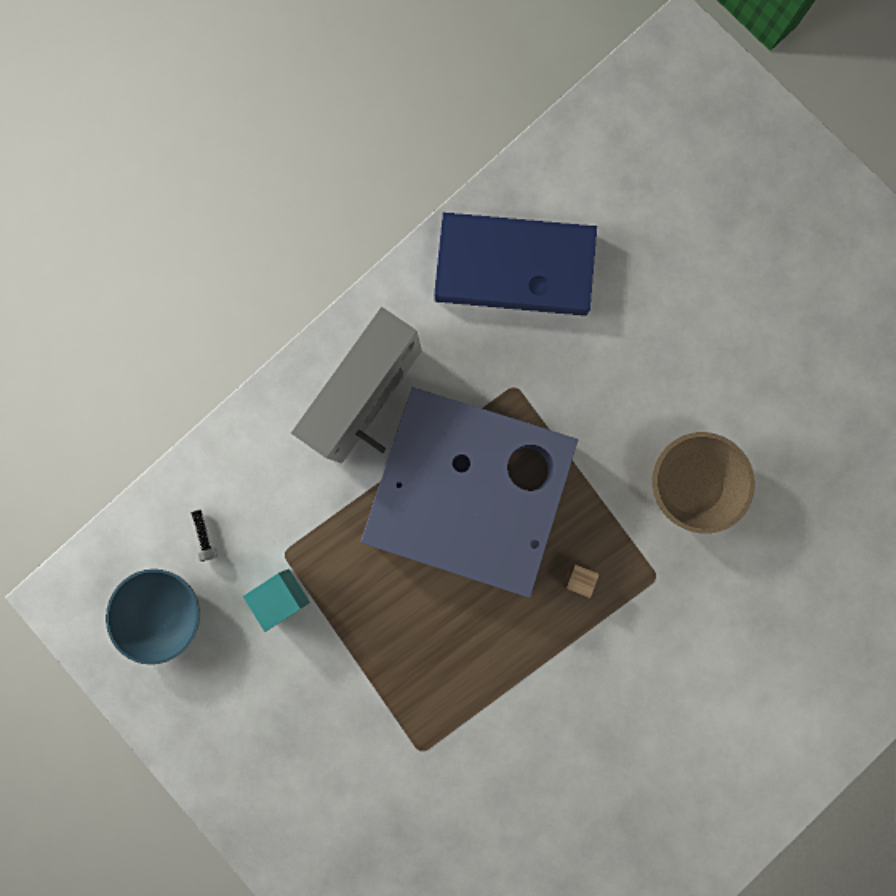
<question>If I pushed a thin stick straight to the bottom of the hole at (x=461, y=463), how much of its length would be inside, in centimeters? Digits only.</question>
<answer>3</answer>
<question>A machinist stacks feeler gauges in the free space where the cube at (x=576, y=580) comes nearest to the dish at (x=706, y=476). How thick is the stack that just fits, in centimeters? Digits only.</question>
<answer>9</answer>
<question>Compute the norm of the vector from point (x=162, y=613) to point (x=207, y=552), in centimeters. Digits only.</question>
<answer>8</answer>
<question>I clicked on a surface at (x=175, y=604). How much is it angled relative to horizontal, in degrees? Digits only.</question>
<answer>1</answer>
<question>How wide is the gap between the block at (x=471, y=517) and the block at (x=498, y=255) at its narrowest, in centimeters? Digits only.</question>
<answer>10</answer>
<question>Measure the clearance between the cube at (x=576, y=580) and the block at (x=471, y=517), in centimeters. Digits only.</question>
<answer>3</answer>
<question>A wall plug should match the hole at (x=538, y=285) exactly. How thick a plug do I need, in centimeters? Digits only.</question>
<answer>2</answer>
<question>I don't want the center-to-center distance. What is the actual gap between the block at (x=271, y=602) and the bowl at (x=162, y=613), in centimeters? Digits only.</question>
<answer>5</answer>
